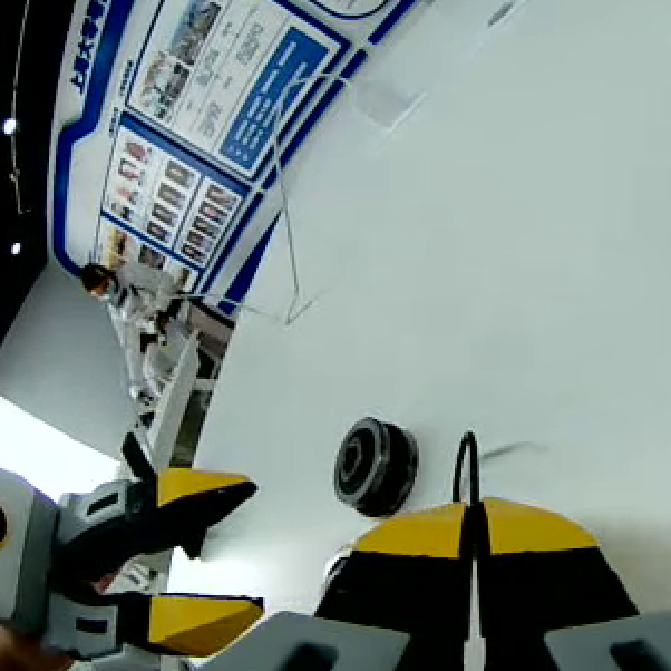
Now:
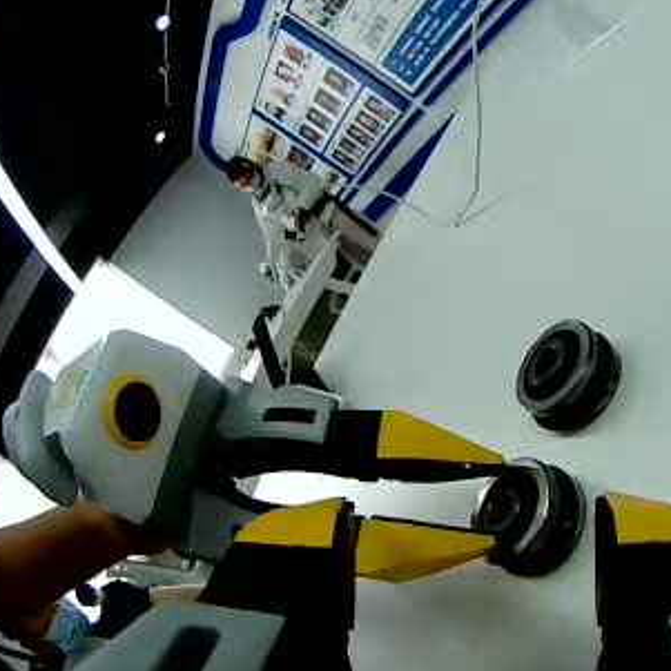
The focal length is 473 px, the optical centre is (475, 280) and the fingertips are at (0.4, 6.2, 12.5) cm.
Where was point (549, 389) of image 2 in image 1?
[357, 482]
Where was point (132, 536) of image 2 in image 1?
[33, 653]
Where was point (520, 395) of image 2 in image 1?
[337, 491]
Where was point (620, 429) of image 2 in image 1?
[424, 506]
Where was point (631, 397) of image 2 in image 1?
[431, 475]
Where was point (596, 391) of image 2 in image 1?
[397, 477]
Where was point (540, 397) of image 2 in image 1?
[351, 491]
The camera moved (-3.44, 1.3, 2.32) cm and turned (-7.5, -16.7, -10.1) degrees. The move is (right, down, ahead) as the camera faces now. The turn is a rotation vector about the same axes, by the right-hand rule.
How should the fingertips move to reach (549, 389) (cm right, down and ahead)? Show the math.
Same point in image 1: (357, 482)
Lens distortion: too large to triangulate
Estimated depth ≈ 17.5 cm
Right of the camera = (x − centre x) × depth / focal length = (549 − 475) × 17.5 / 473 = 2.7 cm
Down from the camera = (y − centre y) × depth / focal length = (389 − 280) × 17.5 / 473 = 4.0 cm
From the fingertips = (right, down, depth) − fingertips = (2.7, 4.0, 17.5) − (0.4, 6.2, 12.5) = (2.3, -2.2, 5.0) cm
Between the fingers? no
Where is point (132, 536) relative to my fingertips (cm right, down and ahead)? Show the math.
Same point in image 1: (33, 653)
Lens distortion: too large to triangulate
Estimated depth ≈ 13.5 cm
Right of the camera ≈ -14.2 cm
Down from the camera ≈ 10.6 cm
From the fingertips = (right, down, depth) − fingertips = (-14.2, 10.6, 13.5) − (0.4, 6.2, 12.5) = (-14.6, 4.4, 1.0) cm
Between the fingers? no
